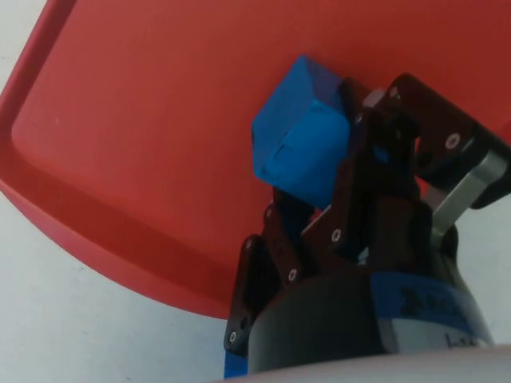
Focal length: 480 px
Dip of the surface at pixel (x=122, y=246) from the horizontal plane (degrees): 63
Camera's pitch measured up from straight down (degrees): 35
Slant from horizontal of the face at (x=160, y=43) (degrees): 2
